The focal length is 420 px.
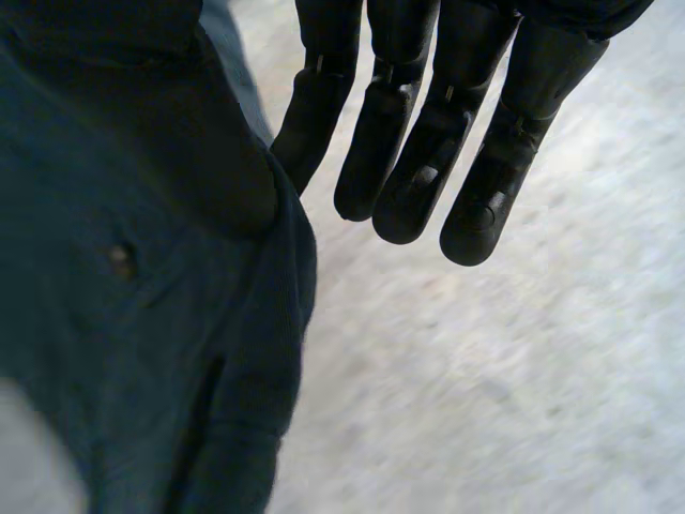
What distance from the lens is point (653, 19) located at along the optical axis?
0.803 m

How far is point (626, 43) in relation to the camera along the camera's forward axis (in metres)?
0.783

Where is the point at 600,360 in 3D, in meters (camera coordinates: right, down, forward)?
(0.347, 0.141, 0.553)

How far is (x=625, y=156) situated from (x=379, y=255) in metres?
0.439

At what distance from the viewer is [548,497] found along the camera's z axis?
19.41 inches

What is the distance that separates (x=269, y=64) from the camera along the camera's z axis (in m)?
0.808

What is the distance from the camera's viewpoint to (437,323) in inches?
23.03

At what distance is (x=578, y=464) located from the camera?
505 mm

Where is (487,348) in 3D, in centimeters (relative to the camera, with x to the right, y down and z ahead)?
(20.0, 12.8, 56.7)

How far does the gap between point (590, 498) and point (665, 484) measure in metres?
0.090

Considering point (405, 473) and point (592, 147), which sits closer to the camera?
point (405, 473)

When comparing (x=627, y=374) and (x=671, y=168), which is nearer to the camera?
(x=627, y=374)

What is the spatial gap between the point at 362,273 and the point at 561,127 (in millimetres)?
429

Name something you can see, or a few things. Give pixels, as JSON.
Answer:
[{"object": "small button", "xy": [121, 258]}]

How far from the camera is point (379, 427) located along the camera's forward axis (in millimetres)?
535

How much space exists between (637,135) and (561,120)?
0.401ft

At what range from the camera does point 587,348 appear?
1.838 feet
